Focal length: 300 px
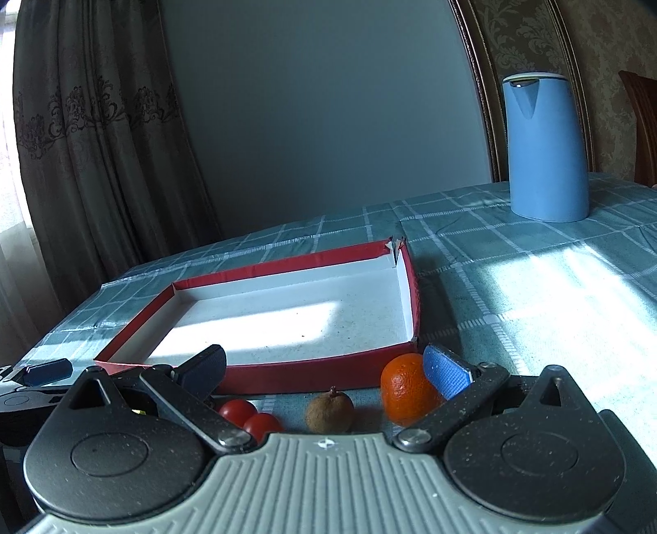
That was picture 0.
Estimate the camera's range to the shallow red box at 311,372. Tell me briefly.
Looks like 20 cm.

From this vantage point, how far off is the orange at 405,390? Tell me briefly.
15 cm.

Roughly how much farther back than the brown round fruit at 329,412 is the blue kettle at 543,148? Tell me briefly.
Looks like 17 cm.

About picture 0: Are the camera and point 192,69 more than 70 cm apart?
yes

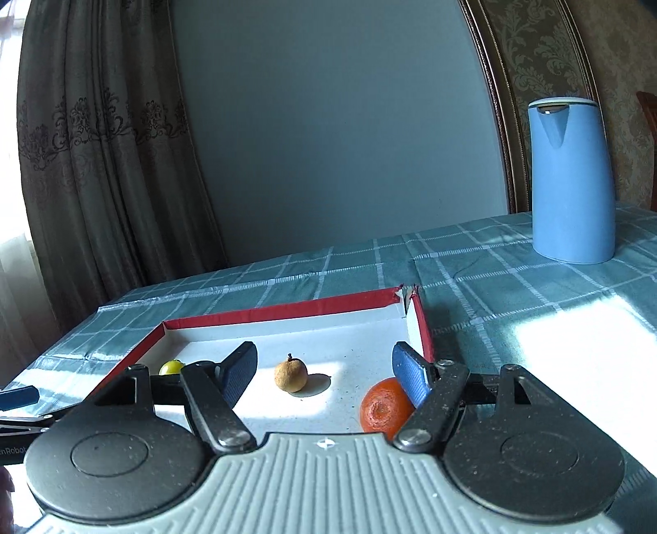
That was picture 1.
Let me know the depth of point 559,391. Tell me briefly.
About 16 cm from the camera.

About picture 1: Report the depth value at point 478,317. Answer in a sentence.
Point 478,317 sits about 28 cm away.

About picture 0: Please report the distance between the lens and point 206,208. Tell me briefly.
Depth: 136 cm.

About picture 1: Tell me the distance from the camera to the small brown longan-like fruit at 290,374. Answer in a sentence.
It's 24 cm away.

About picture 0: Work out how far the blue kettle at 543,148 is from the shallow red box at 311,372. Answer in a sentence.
My estimate is 43 cm.

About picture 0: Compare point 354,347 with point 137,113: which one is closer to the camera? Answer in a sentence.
Point 354,347 sits closer.

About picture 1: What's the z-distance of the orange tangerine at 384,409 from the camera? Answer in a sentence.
I'd estimate 17 cm.

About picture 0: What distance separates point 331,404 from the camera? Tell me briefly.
17 cm from the camera.

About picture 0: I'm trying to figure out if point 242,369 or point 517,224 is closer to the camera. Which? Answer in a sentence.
Point 242,369 is nearer the lens.

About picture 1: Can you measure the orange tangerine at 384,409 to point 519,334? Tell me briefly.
Just about 15 cm.

